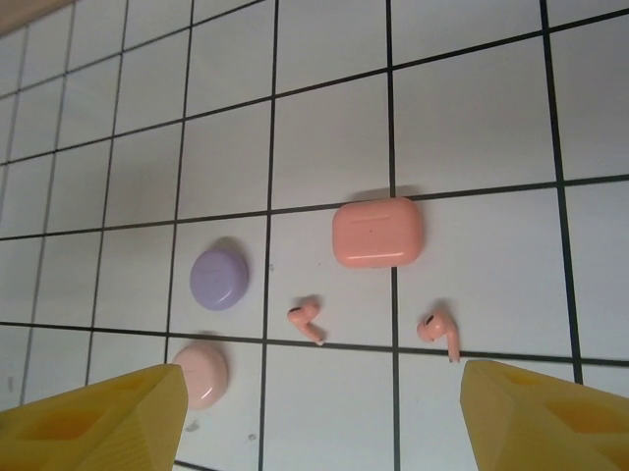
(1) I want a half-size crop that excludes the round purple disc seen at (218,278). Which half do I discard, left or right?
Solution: left
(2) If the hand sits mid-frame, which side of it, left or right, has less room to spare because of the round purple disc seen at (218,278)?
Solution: left
